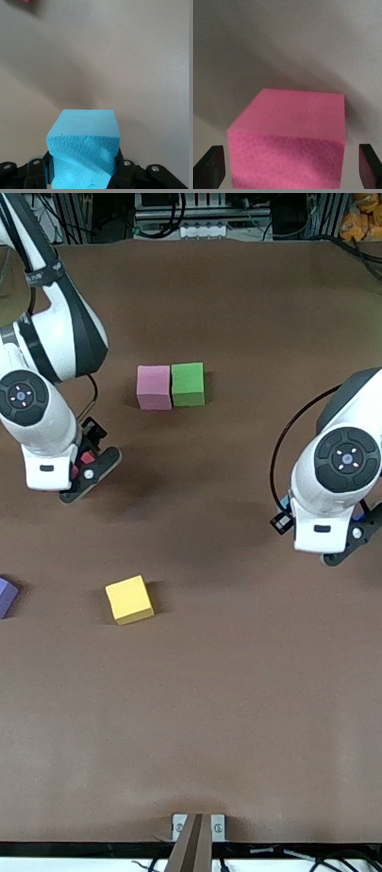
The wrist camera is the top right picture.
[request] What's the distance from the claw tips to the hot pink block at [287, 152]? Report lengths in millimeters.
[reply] 51 mm
